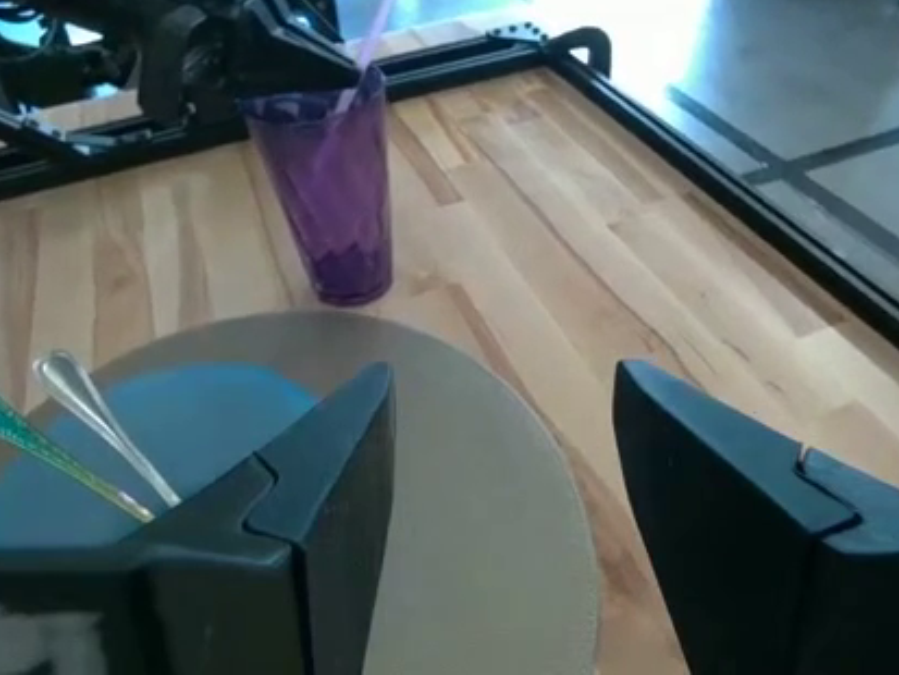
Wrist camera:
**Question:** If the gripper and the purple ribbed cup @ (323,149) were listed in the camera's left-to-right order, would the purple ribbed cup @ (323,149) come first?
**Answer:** yes

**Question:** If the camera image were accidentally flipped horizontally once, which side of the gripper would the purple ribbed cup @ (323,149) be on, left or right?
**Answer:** right

